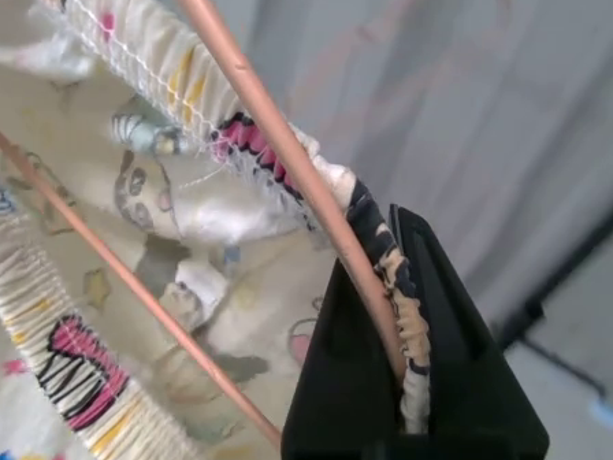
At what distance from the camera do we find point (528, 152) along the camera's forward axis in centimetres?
109.9

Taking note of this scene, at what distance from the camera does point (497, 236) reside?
1.234 meters

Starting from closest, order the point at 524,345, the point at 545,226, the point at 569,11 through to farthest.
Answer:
the point at 569,11, the point at 545,226, the point at 524,345

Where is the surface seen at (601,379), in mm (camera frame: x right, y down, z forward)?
(921, 469, 1296)

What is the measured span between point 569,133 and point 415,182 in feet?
1.486

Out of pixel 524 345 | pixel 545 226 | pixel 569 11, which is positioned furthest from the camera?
pixel 524 345

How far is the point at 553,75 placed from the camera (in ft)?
3.258

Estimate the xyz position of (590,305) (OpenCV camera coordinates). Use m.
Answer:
(0.813, 0.218, 1.197)

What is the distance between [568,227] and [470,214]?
27.4 centimetres

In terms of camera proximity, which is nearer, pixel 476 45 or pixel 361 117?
pixel 476 45

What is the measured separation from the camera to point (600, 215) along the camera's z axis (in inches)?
41.14

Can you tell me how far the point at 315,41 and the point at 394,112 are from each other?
306 millimetres

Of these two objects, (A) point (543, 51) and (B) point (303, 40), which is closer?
(A) point (543, 51)

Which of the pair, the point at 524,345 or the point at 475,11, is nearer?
the point at 475,11

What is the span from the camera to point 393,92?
1.214 meters

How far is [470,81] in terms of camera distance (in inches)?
43.62

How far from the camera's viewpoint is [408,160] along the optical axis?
4.301 ft

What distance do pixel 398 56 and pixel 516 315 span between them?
841 mm

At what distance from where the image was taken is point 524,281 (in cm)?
124.2

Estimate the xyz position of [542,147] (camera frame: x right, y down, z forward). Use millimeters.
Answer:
(592, -208, 1065)

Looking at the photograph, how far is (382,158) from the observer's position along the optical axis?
1.337 metres

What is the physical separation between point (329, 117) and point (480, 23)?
0.513 meters

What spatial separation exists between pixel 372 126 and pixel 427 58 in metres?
0.243
